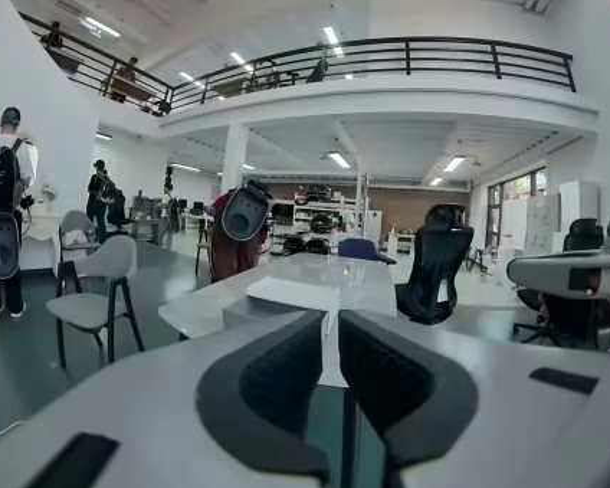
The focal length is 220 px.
### I need to know which of the spot at [205, 120] and the spot at [207, 303] is farther from the camera.
(1) the spot at [207, 303] (2) the spot at [205, 120]
(2) the spot at [205, 120]

### How far into the scene is the spot at [363, 45], counting from the camera?
(1) 2.33 m (2) 1.65 m (3) 4.68 m (4) 3.30 m
(1) 2.33 m

### Judging from the image, how far is the spot at [207, 303] from the spot at [256, 15]?
(1) 5.34 m (2) 9.71 m
(1) 5.34 m

### Give the depth of the spot at [256, 15] relative to the camera.
(1) 4.52 m (2) 1.91 m (3) 2.94 m (4) 6.94 m
(3) 2.94 m

### Let me know the depth of the spot at [402, 52].
(1) 2.14 m (2) 3.32 m
(1) 2.14 m

### Roughly how far is the spot at [402, 52] from the spot at [363, 45] in the actual scene?
(1) 0.19 m (2) 1.12 m (3) 0.34 m (4) 0.62 m
(4) 0.62 m

### For the log: distance between the spot at [455, 107] and the spot at [242, 219]?
(1) 1.26 m (2) 2.67 m
(2) 2.67 m

### Depth of the spot at [242, 219] from the viewer?
(1) 1.73 m (2) 0.85 m (3) 0.42 m (4) 3.49 m
(1) 1.73 m

